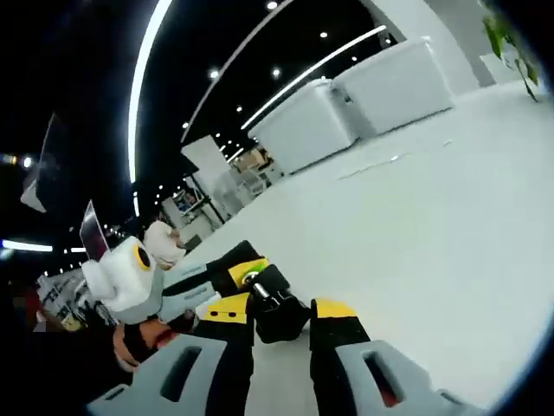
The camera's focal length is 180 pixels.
**Question:** what depth is the spot at pixel (x=289, y=123) at
Answer in a sentence.
**Answer:** The camera is 0.673 m from the spot at pixel (x=289, y=123).

**Question:** what depth is the spot at pixel (x=194, y=303) at
Answer in a sentence.
**Answer:** The camera is 0.135 m from the spot at pixel (x=194, y=303).

**Question:** what depth is the spot at pixel (x=269, y=351) at
Answer in a sentence.
**Answer:** The camera is 0.108 m from the spot at pixel (x=269, y=351).

**Question:** what depth is the spot at pixel (x=386, y=264) at
Answer in a sentence.
**Answer:** The camera is 0.128 m from the spot at pixel (x=386, y=264).

